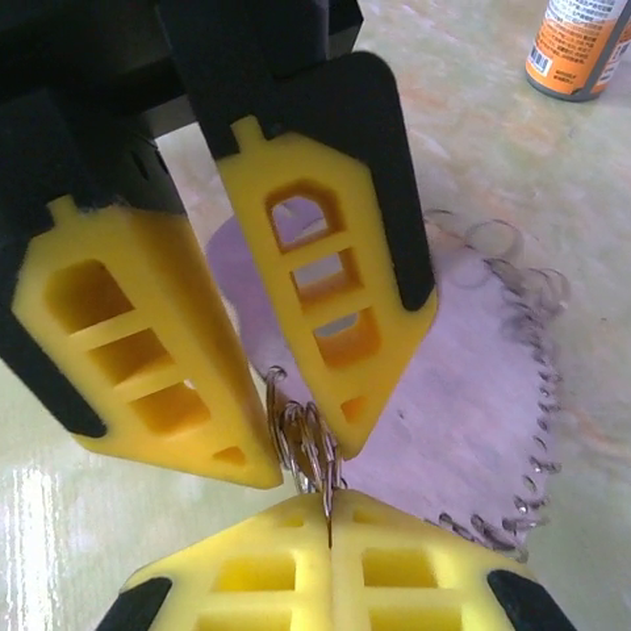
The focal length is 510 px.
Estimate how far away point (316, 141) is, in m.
0.069
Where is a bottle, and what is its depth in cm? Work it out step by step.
Location: (583, 40)
Edges: (542, 26), (622, 56)
Size in pixels = sqrt((622 - 542)^2 + (56 - 26)^2) = 85 px
True size ≈ 5.0 cm
Distance = focal length * true size / size in pixels = 510 * 5.0 / 85 = 30.0 cm
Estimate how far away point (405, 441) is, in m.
0.185
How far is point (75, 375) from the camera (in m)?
0.078
